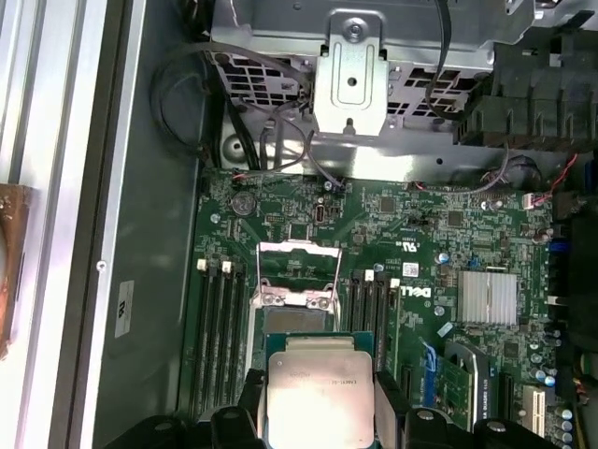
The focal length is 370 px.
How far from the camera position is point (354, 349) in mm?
153

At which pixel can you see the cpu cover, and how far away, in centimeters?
[297,273], 31.3 centimeters

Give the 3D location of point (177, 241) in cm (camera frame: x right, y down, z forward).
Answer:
(-9.4, 1.0, 28.3)

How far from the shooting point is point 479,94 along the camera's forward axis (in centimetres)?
25.7

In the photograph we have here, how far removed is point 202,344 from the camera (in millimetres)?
306

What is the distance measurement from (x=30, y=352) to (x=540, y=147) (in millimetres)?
457

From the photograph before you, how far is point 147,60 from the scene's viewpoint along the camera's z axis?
186mm

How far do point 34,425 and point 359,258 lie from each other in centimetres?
32.3

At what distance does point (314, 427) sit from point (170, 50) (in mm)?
214

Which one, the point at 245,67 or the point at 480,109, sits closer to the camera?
the point at 480,109

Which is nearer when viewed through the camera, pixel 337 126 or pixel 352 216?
pixel 337 126

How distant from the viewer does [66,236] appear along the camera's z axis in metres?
0.34

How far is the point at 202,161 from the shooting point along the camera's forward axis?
0.32 m

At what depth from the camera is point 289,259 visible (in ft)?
1.03

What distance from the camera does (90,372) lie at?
16.1 centimetres

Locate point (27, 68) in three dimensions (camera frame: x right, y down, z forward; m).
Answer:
(-0.267, -0.157, 0.359)

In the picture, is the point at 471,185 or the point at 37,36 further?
the point at 37,36

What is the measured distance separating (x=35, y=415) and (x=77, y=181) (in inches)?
8.40
